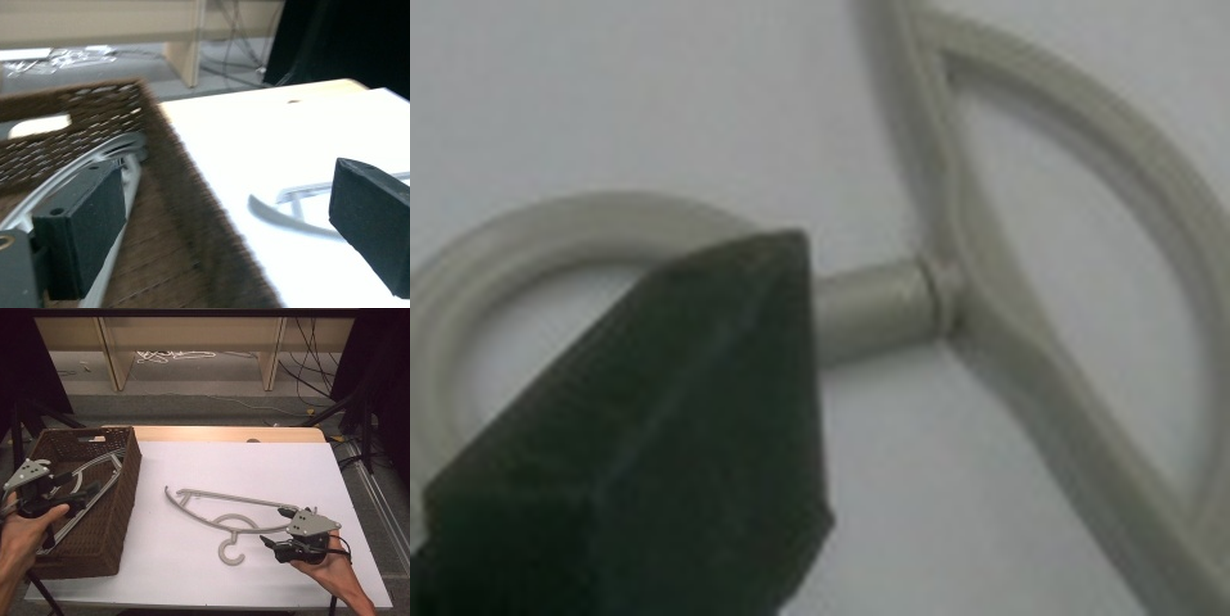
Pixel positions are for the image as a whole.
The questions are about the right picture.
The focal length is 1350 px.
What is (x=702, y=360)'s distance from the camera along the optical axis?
8.3 centimetres

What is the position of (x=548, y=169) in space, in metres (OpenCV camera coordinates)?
(-0.042, -0.023, 0.235)

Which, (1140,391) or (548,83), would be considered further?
(548,83)

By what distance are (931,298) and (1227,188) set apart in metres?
0.068

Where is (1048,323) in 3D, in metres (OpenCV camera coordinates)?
(0.037, 0.003, 0.219)

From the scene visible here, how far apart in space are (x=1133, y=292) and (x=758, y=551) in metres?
0.147

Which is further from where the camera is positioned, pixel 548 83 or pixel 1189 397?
pixel 548 83

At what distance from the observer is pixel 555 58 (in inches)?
9.78

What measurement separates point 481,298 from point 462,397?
0.050 ft

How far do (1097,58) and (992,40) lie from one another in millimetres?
22

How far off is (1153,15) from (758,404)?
0.659 ft

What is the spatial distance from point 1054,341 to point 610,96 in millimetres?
89

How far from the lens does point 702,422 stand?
82 millimetres

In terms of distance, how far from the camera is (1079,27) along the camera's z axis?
0.264m

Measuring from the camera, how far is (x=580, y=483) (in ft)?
0.233

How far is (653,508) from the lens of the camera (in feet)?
0.251

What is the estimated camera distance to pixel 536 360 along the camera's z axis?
0.691 feet

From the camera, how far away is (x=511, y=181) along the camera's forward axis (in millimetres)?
233

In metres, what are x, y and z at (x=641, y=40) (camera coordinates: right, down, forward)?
(-0.031, -0.048, 0.253)

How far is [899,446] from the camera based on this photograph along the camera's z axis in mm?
207
